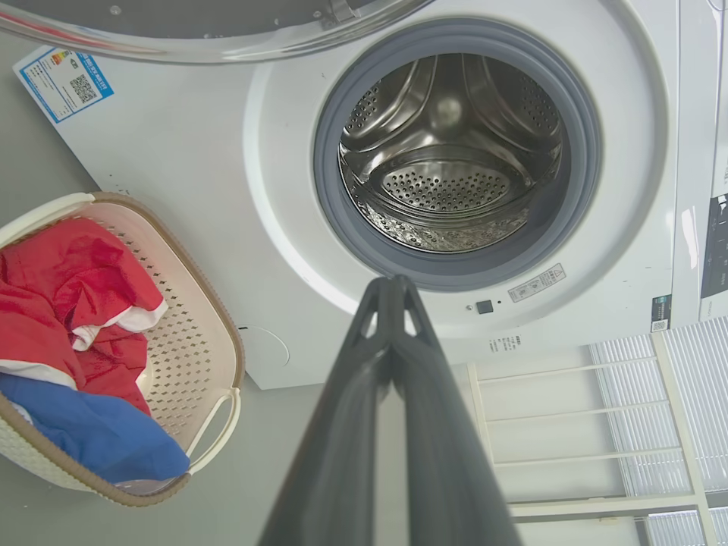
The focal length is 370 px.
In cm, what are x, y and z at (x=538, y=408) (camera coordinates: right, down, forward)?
(96.2, 75.4, 198.1)

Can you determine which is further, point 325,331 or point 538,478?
point 538,478

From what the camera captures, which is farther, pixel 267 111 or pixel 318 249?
pixel 318 249

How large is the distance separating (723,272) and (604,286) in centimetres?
15.7

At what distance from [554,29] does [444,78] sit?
0.395 m

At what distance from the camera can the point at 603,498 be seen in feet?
5.988

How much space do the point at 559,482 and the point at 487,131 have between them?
201.7 cm

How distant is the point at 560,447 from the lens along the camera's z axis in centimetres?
192.6

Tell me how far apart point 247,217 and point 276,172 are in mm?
74

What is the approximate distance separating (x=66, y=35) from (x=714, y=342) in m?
2.434

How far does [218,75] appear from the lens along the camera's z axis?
41.8 centimetres

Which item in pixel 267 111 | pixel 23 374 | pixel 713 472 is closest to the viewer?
pixel 23 374

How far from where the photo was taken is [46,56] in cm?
44.8

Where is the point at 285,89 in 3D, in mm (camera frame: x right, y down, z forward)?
(-90, -209, 431)

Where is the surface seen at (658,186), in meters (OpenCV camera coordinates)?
(0.337, -0.100, 0.386)

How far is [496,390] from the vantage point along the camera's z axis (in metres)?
2.074

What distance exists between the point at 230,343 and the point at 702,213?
2.090 ft

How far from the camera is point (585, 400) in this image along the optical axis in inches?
74.17

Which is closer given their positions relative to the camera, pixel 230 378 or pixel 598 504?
pixel 230 378

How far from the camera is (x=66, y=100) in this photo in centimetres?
47.8

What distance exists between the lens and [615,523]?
5.898 feet

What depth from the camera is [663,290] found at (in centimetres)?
45.7

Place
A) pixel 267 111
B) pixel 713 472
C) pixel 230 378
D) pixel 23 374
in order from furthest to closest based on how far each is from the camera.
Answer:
pixel 713 472, pixel 230 378, pixel 267 111, pixel 23 374
